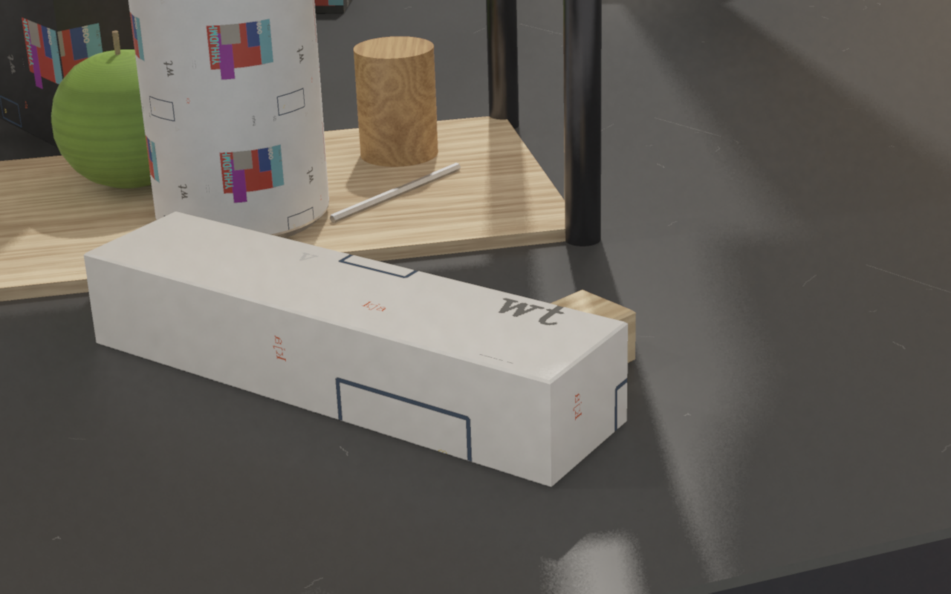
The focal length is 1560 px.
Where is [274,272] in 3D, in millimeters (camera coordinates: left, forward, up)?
(69, 538, 8)

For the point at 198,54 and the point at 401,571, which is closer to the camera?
the point at 401,571

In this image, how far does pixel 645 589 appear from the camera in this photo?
0.426 meters

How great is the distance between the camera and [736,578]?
0.430 metres

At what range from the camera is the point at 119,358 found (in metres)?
0.564

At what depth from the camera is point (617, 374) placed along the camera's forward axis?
49.6cm

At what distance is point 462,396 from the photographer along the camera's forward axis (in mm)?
481

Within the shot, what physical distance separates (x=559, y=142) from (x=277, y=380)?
0.926 ft

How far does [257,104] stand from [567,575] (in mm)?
264

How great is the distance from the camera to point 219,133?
2.026 feet

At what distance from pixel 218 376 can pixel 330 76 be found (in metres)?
0.369

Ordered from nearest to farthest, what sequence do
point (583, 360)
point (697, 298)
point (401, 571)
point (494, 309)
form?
point (401, 571), point (583, 360), point (494, 309), point (697, 298)

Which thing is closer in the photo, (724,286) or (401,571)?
(401,571)

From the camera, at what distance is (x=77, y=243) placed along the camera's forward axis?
2.132ft

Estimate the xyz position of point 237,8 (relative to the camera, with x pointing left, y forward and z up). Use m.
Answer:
(0.091, 0.598, 0.111)

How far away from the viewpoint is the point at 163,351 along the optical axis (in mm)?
555

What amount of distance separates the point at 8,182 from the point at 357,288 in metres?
0.269

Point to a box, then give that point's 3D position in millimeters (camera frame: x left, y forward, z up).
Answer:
(366, 342), at (35, 496, -15)
